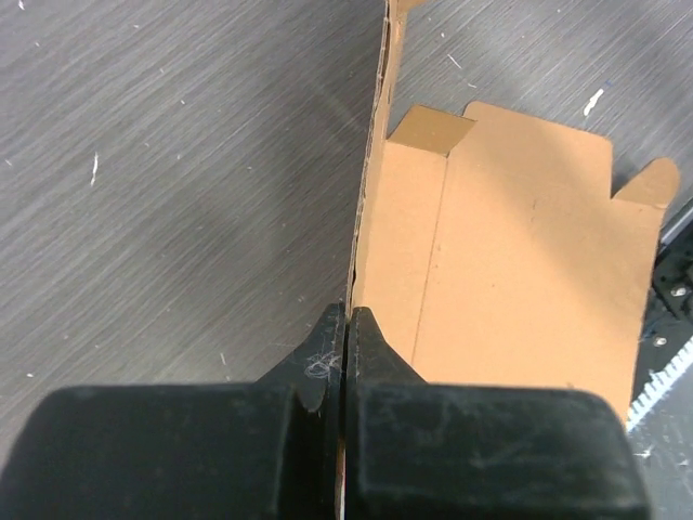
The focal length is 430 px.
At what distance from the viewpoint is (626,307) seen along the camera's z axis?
1.397 feet

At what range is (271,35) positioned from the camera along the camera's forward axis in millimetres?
339

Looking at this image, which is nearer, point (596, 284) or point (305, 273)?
point (305, 273)

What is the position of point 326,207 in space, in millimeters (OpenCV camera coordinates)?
(-17, -46, 356)

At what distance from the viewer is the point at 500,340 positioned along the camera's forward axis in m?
0.399

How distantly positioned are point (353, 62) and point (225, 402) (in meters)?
0.369

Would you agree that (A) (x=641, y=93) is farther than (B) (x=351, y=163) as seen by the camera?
Yes

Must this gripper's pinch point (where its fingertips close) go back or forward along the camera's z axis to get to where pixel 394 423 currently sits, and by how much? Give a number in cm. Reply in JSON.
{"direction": "back", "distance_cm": 11.5}

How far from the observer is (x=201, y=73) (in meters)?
0.329

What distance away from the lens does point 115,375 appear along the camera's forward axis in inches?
12.79

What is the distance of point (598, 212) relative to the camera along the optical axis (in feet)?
1.362

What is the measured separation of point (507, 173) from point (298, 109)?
0.199 m

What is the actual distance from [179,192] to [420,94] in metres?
0.220

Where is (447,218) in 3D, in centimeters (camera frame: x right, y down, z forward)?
(9.0, -3.9, 38.1)

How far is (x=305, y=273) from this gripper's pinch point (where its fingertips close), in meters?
0.208

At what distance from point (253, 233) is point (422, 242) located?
0.146m

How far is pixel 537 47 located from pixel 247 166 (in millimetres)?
293

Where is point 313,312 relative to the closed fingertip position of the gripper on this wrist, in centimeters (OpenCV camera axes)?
(-2.6, 2.6, 20.8)

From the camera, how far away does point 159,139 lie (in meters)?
0.324

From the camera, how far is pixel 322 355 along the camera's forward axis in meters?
0.098

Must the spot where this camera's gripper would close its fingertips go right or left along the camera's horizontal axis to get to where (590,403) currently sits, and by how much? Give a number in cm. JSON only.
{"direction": "right", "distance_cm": 2.2}

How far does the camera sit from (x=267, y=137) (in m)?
0.343

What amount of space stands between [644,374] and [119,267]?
20.07 inches

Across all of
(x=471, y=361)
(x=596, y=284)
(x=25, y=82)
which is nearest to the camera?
(x=25, y=82)

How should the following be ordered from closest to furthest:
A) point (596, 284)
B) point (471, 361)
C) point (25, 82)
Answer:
point (25, 82) < point (471, 361) < point (596, 284)

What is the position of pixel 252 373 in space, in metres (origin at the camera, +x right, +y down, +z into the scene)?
(-0.078, 0.091, 0.349)
